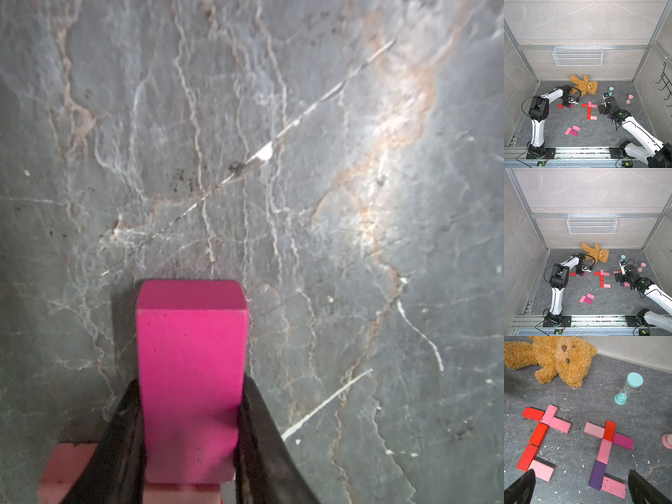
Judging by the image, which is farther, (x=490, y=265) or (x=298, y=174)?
(x=490, y=265)

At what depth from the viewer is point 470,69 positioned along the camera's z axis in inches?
3.00

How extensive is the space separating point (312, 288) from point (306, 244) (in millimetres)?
13

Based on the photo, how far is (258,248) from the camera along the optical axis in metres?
0.082

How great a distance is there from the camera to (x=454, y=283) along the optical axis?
0.321ft

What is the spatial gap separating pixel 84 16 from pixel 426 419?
155mm

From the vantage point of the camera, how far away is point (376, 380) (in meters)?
0.107

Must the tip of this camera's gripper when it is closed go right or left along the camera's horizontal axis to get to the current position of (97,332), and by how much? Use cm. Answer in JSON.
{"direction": "left", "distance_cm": 2.8}

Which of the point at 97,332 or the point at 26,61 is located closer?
the point at 26,61

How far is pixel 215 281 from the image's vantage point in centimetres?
8.1

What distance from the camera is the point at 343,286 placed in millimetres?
91

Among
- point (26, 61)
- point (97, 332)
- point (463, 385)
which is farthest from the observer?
point (463, 385)

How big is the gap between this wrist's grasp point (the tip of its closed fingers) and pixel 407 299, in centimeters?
7.4

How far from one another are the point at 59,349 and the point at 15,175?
0.170 feet

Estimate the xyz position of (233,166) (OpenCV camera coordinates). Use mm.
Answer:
(-5, -21, 72)

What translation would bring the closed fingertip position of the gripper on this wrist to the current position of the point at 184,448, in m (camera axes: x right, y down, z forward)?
(0.001, 0.006, -0.014)

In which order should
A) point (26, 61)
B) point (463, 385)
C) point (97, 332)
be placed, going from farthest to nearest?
point (463, 385), point (97, 332), point (26, 61)

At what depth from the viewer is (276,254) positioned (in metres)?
0.083

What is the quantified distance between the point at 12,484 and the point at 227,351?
0.110 metres

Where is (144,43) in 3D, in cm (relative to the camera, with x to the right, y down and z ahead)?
(-2.4, -4.4, 5.9)

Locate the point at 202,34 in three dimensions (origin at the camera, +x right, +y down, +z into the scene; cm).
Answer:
(-1.1, -4.6, 6.1)

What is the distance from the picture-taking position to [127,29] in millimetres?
57

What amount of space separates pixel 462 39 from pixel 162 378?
0.342 feet

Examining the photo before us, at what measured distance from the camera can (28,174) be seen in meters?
0.062

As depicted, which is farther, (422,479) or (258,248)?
(422,479)

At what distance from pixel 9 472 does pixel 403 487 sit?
15.5 centimetres

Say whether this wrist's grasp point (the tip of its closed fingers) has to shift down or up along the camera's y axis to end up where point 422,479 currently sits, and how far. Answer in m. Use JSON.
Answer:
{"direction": "down", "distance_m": 0.036}
